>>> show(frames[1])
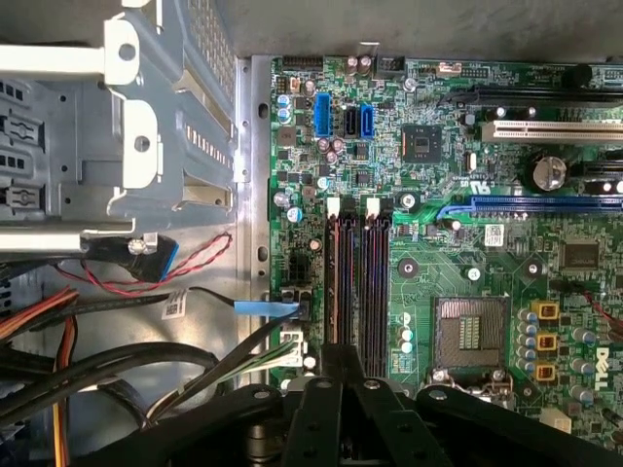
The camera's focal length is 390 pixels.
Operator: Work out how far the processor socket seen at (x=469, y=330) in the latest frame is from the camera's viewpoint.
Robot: 22.7 centimeters
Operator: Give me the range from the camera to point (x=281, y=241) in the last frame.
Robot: 22.1 centimeters
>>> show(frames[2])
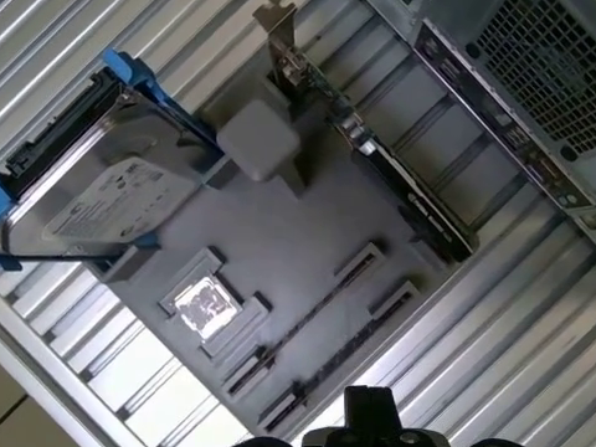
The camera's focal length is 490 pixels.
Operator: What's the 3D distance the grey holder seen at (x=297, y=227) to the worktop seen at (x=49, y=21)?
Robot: 23.5 centimeters
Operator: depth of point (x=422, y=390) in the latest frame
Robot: 34.7 centimeters
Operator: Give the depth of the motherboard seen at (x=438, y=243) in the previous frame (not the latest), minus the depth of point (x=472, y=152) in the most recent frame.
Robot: -12.5 centimeters
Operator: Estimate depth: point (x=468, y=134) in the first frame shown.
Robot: 22.1 centimeters
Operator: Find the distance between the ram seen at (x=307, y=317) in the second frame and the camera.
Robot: 34.7 centimeters
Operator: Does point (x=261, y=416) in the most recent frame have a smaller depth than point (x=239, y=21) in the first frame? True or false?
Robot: False
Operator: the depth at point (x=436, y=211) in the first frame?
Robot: 22.3 centimeters
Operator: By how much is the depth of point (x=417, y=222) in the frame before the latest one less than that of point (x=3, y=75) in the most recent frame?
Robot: 15.5 centimeters
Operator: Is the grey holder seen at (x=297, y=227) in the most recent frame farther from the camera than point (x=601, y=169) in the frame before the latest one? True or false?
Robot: True
